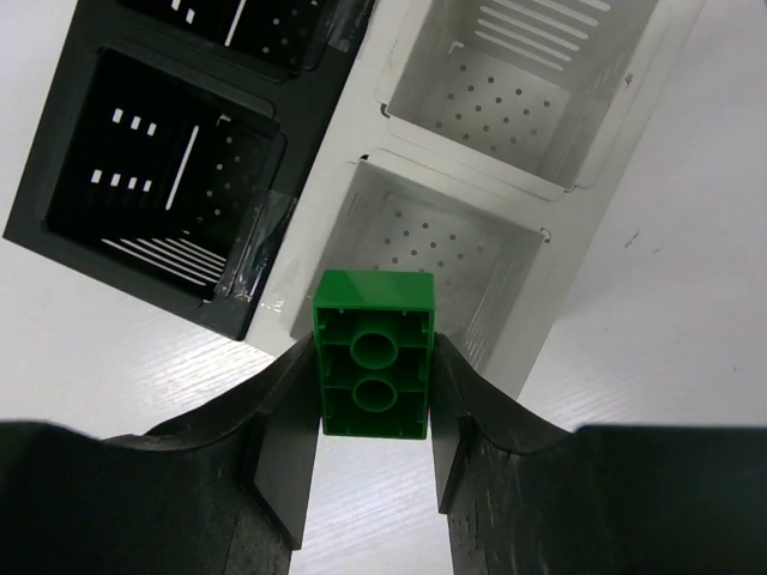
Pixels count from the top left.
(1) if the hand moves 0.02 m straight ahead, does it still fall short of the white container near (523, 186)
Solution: Yes.
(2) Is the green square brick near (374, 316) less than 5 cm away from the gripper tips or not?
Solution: Yes.
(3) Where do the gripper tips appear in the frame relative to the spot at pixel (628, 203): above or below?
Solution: Below.
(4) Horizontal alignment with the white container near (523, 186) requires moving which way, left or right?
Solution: Right.
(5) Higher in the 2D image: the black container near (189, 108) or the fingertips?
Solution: The black container near (189, 108).
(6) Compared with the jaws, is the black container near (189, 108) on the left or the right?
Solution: Left.
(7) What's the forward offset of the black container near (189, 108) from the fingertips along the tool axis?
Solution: 148 mm.
